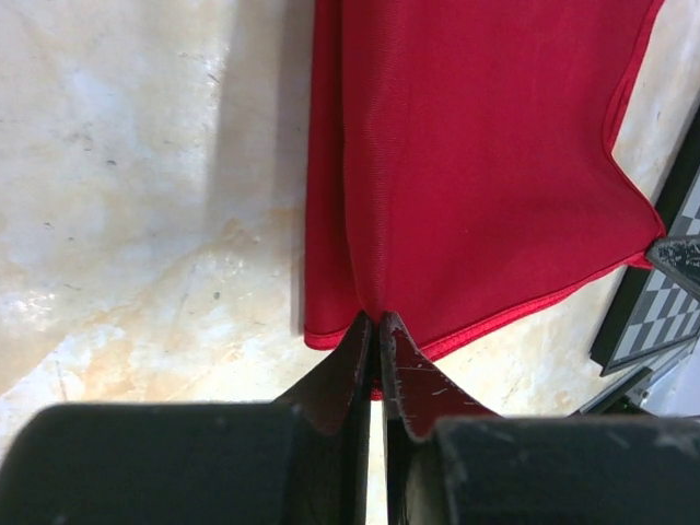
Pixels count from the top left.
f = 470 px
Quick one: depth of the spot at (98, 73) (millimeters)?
Looks like 124 mm.
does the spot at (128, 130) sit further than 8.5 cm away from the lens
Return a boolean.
true
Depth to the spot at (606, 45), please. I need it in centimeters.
Approximately 24.7 cm.
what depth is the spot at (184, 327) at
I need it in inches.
I'd say 6.6 in.
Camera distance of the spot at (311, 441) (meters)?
It's 0.040 m away.
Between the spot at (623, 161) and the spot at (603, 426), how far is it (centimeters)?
About 35.1 cm apart.
